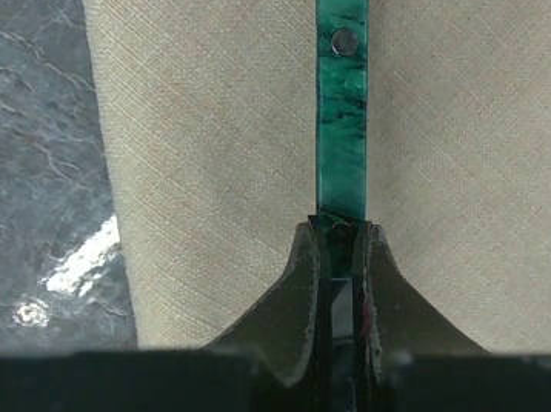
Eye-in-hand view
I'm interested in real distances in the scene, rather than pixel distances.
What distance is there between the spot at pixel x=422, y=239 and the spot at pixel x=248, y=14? 8.2 centimeters.
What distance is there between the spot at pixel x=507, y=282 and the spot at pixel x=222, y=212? 9.2 centimeters.
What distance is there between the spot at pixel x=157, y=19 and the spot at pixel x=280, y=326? 9.0 centimeters.
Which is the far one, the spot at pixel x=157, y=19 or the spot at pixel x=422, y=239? The spot at pixel x=422, y=239.
